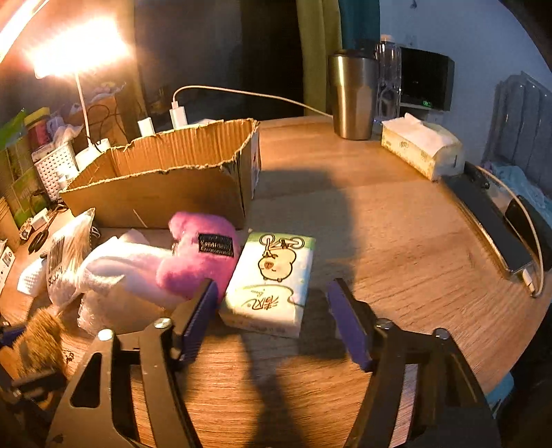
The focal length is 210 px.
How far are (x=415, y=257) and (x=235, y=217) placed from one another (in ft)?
0.502

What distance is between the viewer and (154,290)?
11.5 cm

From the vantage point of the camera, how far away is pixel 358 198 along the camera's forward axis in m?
0.208

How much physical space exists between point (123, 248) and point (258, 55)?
88.9 centimetres

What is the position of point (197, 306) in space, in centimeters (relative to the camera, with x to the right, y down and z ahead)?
(-3.4, 3.7, 8.8)

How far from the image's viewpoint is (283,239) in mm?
140

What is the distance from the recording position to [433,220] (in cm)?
17.1

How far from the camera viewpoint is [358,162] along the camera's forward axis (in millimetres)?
272

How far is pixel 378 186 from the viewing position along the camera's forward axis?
221mm

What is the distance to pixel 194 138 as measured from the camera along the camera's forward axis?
24.6 centimetres

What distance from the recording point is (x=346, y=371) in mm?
93

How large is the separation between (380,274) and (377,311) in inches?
1.21

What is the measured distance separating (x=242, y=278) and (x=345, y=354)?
0.076m

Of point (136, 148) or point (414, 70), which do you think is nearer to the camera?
point (136, 148)

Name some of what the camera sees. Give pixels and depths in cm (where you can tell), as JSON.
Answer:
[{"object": "green-and-white tissue pack", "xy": [273, 283], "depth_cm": 11.6}, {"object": "lamp", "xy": [79, 45]}, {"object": "steel tumbler", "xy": [352, 97], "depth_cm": 28.4}, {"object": "tissue box", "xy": [421, 148], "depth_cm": 21.2}, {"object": "pink plush pouch", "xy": [200, 255], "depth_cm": 12.6}, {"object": "open cardboard box", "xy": [166, 179], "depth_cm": 14.3}]

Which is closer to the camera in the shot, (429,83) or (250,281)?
(250,281)

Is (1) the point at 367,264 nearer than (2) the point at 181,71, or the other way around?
(1) the point at 367,264

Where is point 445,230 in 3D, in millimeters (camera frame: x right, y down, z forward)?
(171, 5, 159)
